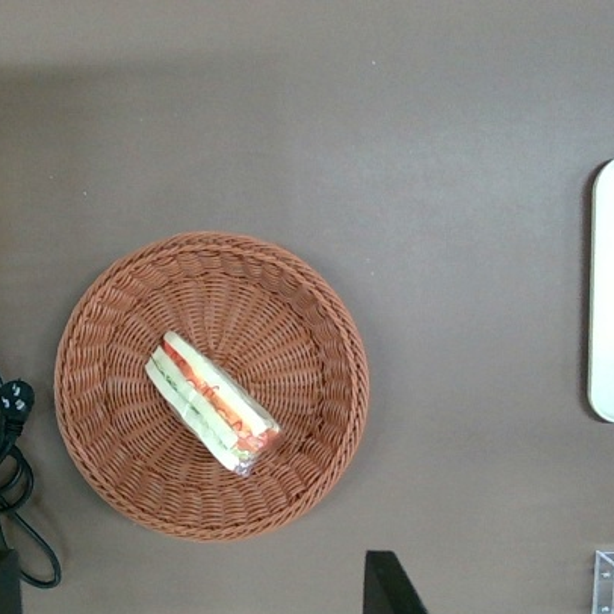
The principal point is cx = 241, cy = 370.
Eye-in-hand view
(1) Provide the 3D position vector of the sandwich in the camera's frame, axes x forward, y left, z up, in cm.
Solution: (50.4, 2.5, -2.9)
